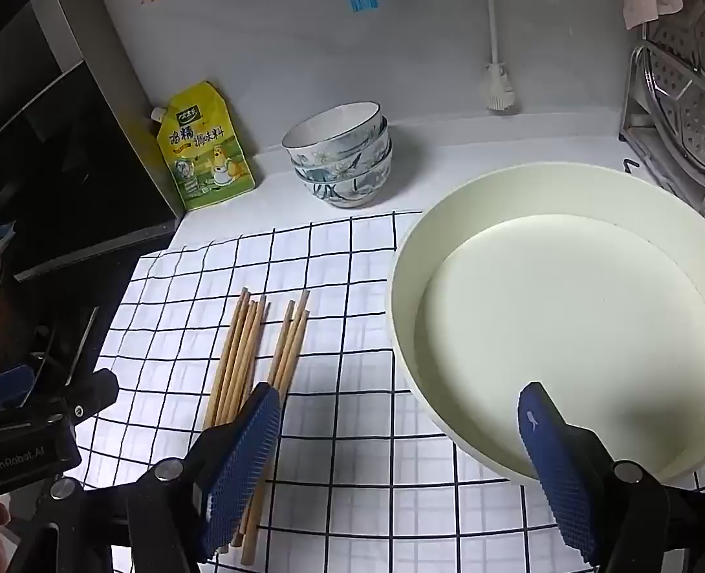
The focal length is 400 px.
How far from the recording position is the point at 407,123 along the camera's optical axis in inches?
19.59

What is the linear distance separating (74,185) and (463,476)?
0.651 meters

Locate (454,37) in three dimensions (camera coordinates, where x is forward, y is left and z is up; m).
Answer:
(0.401, -0.114, 0.302)

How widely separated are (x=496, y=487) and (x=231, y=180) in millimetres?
508

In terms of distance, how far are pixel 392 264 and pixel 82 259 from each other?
24.71 inches

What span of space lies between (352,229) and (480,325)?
184mm

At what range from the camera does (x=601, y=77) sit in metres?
0.399

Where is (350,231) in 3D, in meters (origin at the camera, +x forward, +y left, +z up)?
(0.424, 0.003, 0.059)

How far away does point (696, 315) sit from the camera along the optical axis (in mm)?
241

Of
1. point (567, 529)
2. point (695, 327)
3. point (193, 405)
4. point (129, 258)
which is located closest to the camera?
point (567, 529)

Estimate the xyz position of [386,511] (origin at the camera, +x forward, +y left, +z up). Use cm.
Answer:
(25.1, -2.1, -16.0)

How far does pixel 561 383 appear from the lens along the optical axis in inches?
9.88

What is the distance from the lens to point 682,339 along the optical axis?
0.235 meters

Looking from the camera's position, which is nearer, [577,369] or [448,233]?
[577,369]

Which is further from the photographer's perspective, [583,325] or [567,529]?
[583,325]

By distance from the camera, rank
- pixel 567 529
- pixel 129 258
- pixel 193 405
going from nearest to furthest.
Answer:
pixel 567 529 → pixel 193 405 → pixel 129 258

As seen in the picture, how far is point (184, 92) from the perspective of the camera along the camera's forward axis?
1.571 ft

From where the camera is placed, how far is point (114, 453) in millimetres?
336

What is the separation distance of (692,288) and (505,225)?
0.630 feet

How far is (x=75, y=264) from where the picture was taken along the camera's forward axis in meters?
0.614

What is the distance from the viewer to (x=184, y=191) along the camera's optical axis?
1.847 feet

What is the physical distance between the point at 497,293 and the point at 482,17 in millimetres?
334
